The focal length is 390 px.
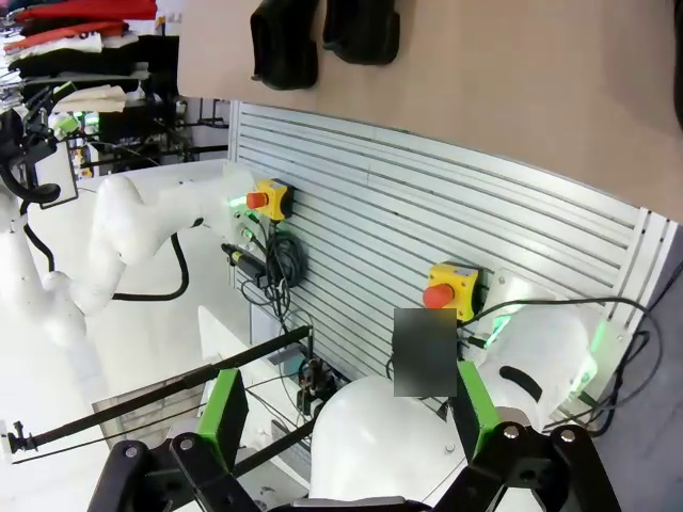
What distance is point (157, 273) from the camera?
1861 millimetres

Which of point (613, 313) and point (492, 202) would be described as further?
point (492, 202)

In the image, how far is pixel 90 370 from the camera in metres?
1.71

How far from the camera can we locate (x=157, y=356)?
6.680 feet

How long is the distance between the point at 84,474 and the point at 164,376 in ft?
2.75

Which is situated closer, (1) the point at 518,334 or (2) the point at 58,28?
(1) the point at 518,334

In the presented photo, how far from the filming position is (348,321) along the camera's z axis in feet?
2.89

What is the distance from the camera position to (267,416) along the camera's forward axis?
3.514 feet

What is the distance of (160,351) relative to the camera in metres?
2.04

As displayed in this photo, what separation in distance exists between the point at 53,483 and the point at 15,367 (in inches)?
31.09

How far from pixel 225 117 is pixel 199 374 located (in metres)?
2.23

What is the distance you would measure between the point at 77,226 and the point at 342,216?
1220mm

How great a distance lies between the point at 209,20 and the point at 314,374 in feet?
2.91

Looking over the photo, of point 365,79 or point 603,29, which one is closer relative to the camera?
point 603,29

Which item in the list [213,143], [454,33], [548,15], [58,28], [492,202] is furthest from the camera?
[213,143]

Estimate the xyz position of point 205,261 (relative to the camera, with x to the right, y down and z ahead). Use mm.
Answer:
(-746, -6, 2047)

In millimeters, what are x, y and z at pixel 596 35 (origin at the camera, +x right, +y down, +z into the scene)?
(260, -233, 287)

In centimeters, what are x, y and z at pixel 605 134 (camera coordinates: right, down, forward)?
(26.9, -13.1, 31.7)

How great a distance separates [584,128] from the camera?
0.33 meters

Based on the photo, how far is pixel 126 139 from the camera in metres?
2.77

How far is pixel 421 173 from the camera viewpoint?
64.8 centimetres

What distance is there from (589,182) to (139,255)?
2.750ft

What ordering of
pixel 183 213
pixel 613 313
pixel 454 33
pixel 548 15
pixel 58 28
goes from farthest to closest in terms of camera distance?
1. pixel 58 28
2. pixel 183 213
3. pixel 613 313
4. pixel 454 33
5. pixel 548 15
